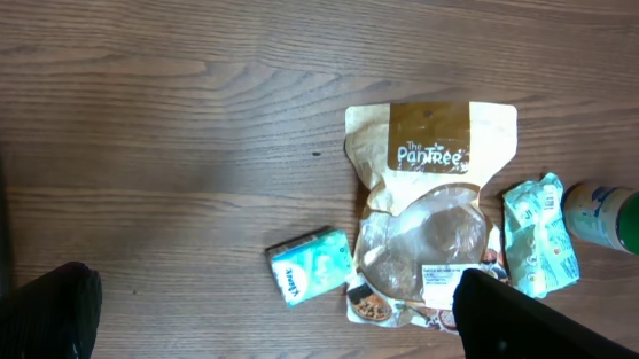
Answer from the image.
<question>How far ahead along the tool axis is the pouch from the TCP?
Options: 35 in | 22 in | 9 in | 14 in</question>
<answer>9 in</answer>
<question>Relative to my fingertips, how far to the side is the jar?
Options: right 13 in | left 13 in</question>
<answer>right 13 in</answer>
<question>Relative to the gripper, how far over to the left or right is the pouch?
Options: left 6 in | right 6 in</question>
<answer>right 6 in</answer>
